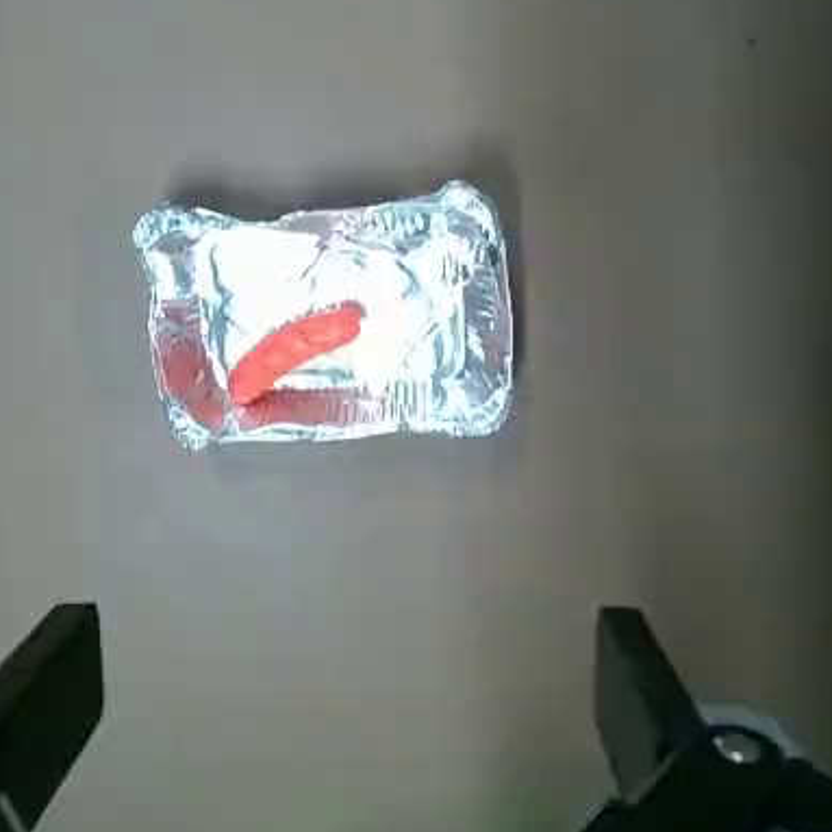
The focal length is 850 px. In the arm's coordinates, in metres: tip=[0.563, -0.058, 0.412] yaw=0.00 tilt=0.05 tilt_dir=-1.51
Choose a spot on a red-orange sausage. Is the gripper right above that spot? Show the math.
Red-orange sausage: at (320, 333)
Spot straight below the gripper: (394, 313)
Error right in the image ≈ -0.048 m
Error up in the image ≈ -0.012 m
Image right, in the arm's axes = (cos(yaw), sin(yaw)) = (cos(0.00), sin(0.00)) = (1.000, 0.000)
Image up, in the arm's axes = (-sin(yaw), cos(yaw)) = (0.000, 1.000)
Move = error right × image right + error up × image up = -0.048 × (1.000, 0.000) + (-0.012) × (0.000, 1.000) = (-0.048, -0.012) m
Target = tip + move = (0.563, -0.058) + (-0.048, -0.012) = (0.515, -0.070) m
Distance to move = √((-0.048)² + (-0.012)²) = 0.049 m
Lined up (within 0.02 m)? 0.049 ≥ 0.02, so no
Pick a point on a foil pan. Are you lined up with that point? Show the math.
Foil pan: at (418, 263)
Spot straight below the gripper: (394, 313)
Error right in the image ≈ 0.016 m
Error up in the image ≈ 0.033 m
Image right, in the arm's axes = (cos(yaw), sin(yaw)) = (cos(0.00), sin(0.00)) = (1.000, 0.000)
Image up, in the arm's axes = (-sin(yaw), cos(yaw)) = (0.000, 1.000)
Move = error right × image right + error up × image up = 0.016 × (1.000, 0.000) + 0.033 × (0.000, 1.000) = (0.016, 0.033) m
Target = tip + move = (0.563, -0.058) + (0.016, 0.033) = (0.579, -0.025) m
Distance to move = √(0.016² + 0.033²) = 0.037 m
Lined up (within 0.02 m)? 0.037 ≥ 0.02, so no
